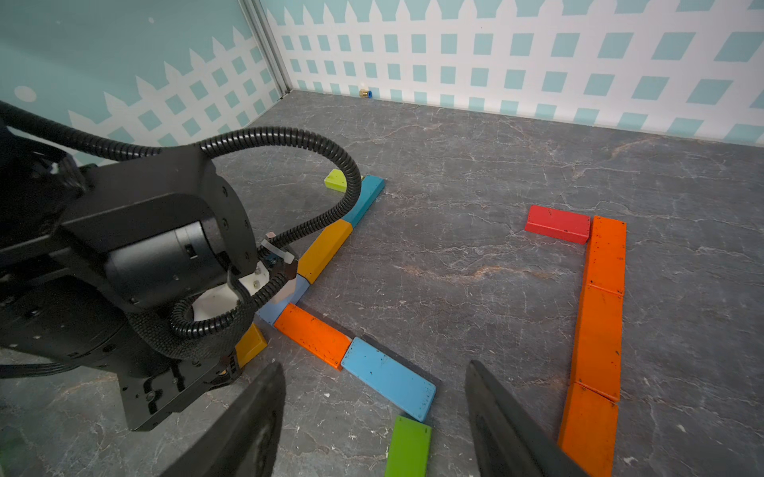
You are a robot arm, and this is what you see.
Which way should the end effector shift to line up with the sky-blue block located at [269, 317], left or right?
left
Estimate how far the sky blue bar located at [367, 363] sits to the left or right of the gripper tips. Round it.
1 cm left
Robot, how far forward along the approach axis is the sky blue bar located at [367, 363] from your fingertips? Round it.
11 cm
